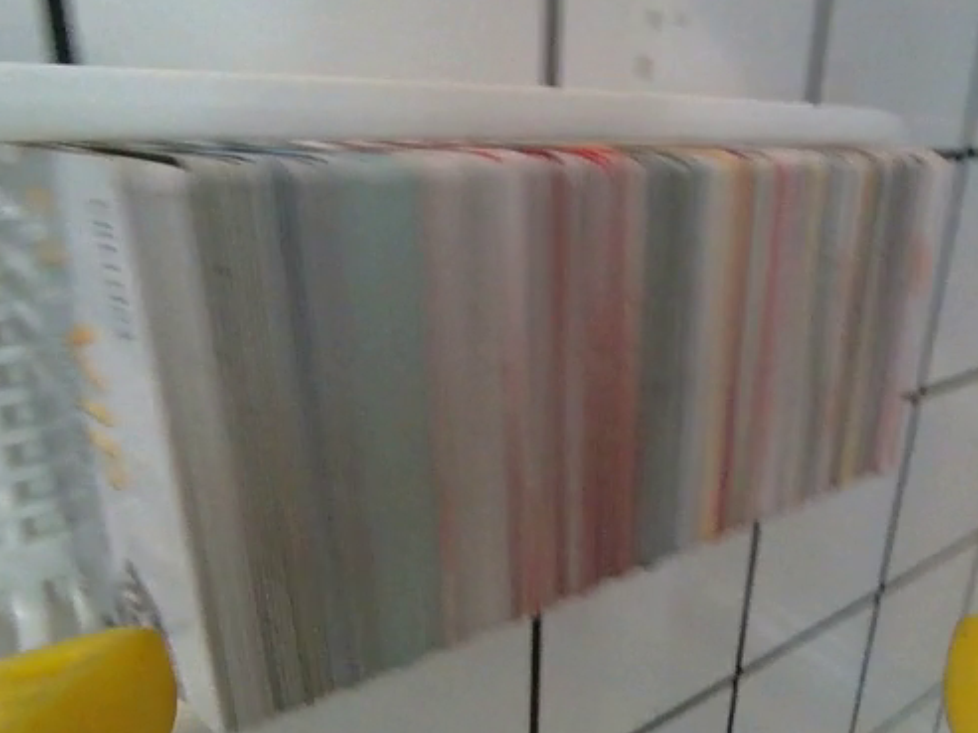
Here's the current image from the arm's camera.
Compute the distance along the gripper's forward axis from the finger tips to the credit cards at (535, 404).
4.8 cm.
